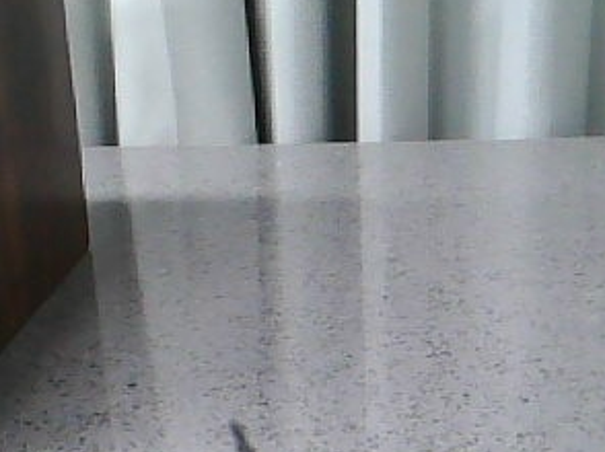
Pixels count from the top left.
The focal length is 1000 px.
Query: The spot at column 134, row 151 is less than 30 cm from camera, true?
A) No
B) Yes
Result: A
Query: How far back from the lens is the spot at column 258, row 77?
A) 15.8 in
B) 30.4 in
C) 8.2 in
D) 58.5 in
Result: B
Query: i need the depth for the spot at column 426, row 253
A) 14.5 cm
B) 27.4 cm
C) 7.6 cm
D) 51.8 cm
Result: D
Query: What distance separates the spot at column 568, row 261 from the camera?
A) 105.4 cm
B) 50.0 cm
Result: B
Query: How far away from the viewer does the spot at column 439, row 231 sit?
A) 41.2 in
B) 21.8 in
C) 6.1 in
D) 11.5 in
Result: B
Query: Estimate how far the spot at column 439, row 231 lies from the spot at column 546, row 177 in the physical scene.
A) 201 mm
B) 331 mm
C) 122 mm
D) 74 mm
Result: C
